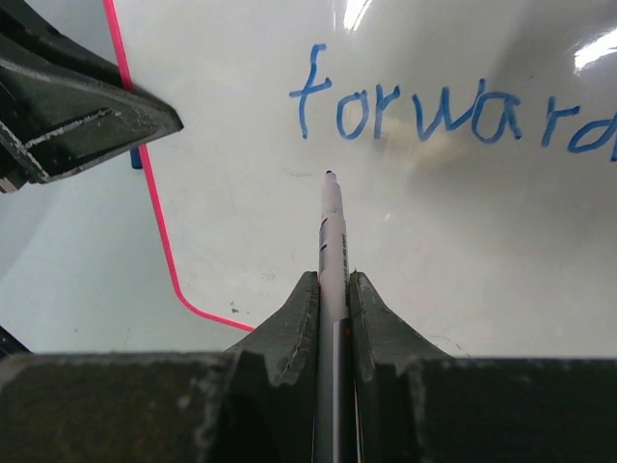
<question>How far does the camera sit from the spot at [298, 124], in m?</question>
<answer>0.218m.</answer>
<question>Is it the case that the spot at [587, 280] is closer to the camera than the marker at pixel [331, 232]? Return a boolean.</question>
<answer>false</answer>
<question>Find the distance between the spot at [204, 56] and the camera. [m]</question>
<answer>I'd say 0.214m.</answer>
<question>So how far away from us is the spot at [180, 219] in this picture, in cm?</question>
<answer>About 29.1cm.</answer>
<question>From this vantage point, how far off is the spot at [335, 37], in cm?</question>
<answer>I'd estimate 18.6cm.</answer>
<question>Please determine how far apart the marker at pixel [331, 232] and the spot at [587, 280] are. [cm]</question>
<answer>Roughly 15.7cm.</answer>
